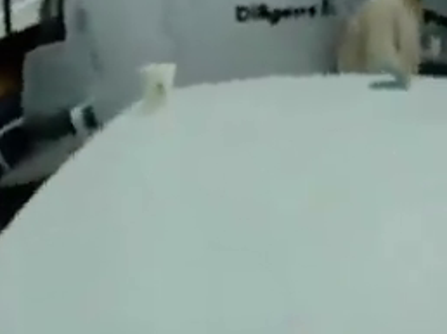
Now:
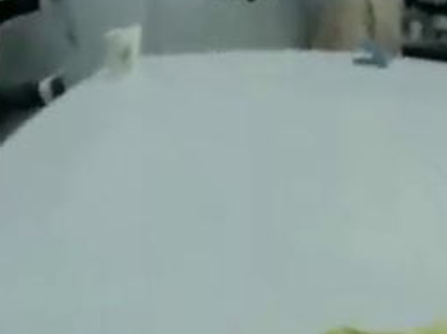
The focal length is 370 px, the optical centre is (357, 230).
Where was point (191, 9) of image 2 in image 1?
[215, 33]
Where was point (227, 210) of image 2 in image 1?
[269, 224]
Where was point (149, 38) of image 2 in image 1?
[176, 64]
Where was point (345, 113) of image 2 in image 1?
[368, 135]
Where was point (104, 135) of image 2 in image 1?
[150, 162]
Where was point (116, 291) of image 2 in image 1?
[179, 291]
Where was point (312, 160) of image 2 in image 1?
[340, 179]
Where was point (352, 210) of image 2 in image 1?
[375, 221]
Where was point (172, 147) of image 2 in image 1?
[215, 172]
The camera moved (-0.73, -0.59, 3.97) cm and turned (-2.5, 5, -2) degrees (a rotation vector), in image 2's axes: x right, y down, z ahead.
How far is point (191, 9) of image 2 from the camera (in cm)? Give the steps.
Match in image 1: (215, 33)
Lens distortion: too large to triangulate
Depth by eye ≈ 185.5 cm
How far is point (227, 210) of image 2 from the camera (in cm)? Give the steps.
Match in image 1: (269, 224)
Lens distortion: too large to triangulate
Depth by eye ≈ 21.3 cm
